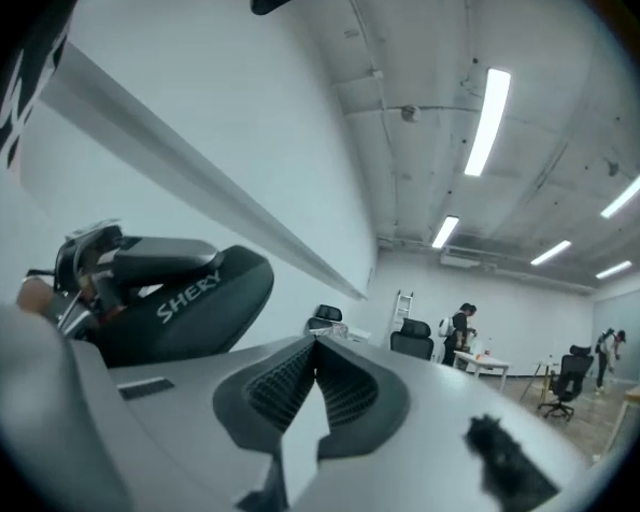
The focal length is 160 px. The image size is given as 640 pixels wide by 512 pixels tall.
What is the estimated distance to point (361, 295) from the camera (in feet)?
12.17

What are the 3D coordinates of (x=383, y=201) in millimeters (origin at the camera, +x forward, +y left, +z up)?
(2954, -1232, 1056)

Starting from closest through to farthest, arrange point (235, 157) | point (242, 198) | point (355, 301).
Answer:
point (235, 157)
point (242, 198)
point (355, 301)

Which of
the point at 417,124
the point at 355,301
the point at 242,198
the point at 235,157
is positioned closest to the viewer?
the point at 235,157

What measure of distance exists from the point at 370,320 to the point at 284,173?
4.61 metres

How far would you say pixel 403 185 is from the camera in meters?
2.58

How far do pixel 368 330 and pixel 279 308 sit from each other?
3.96 meters

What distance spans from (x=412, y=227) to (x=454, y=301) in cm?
242.5

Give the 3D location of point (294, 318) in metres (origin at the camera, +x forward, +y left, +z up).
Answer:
(1.507, 0.250, -0.611)

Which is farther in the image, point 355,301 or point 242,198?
point 355,301

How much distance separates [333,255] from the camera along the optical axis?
5.742 ft

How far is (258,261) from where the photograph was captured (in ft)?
0.47

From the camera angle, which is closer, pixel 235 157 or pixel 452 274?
pixel 235 157

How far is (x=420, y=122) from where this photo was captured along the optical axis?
1.46m

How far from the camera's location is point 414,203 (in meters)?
2.91

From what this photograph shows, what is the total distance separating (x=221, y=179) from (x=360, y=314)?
15.527 ft

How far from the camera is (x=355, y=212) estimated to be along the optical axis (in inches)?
89.43

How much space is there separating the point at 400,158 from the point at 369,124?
79.5 cm

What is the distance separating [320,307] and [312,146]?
1684 mm

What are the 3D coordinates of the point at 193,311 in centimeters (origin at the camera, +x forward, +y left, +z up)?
(7.9, 7.5, -3.3)

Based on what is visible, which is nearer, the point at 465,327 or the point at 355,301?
the point at 465,327

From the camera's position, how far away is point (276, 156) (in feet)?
2.72

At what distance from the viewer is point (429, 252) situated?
4.30m
